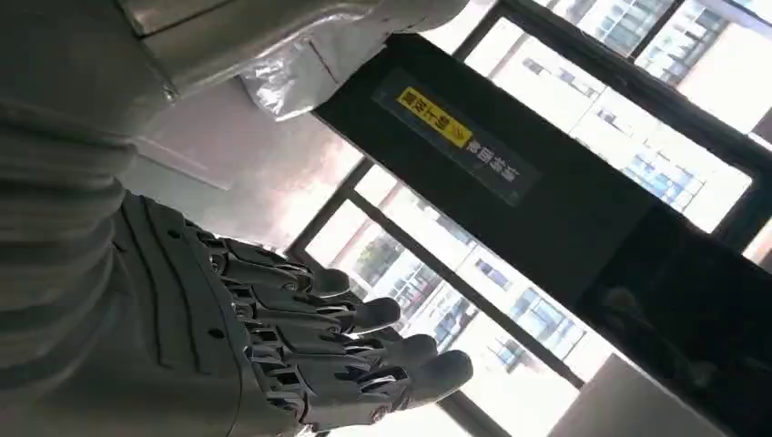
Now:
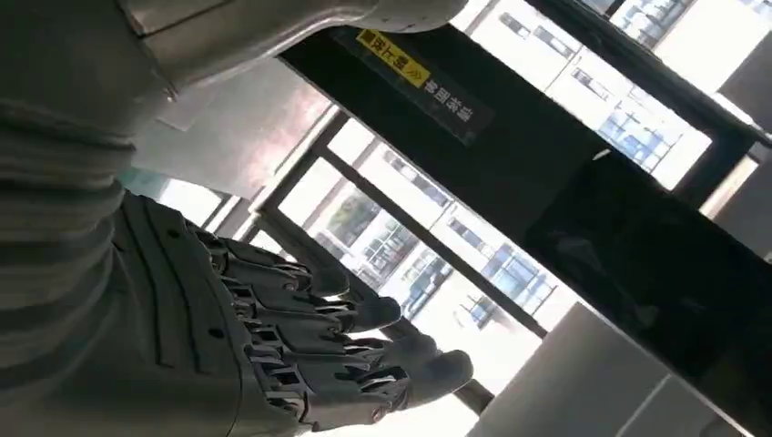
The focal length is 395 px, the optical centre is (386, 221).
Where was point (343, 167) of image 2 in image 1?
[369, 208]
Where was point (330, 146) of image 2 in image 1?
[356, 189]
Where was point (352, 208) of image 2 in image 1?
[377, 248]
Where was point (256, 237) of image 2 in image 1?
hidden
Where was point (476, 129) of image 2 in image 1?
[522, 190]
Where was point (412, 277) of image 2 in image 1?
[437, 317]
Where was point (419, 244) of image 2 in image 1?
[443, 284]
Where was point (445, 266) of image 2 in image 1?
[470, 307]
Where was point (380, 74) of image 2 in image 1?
[419, 133]
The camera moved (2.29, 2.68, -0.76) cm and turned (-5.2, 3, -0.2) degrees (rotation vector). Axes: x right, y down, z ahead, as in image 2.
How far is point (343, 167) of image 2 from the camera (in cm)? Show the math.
In image 1: (369, 208)
Lens distortion: small
Corrected for the turn = (369, 208) rotated by (5.2, -3, 0.2) degrees = (348, 172)
Parallax in x = 348 - 343 = 5 px, too small to triangulate
Estimated depth: about 248.9 cm
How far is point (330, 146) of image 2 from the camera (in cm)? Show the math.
In image 1: (356, 189)
Lens distortion: small
Corrected for the turn = (356, 189) rotated by (5.2, -3, 0.2) degrees = (335, 152)
Parallax in y = 152 - 146 = 6 px, too small to triangulate
Estimated depth: about 246.4 cm
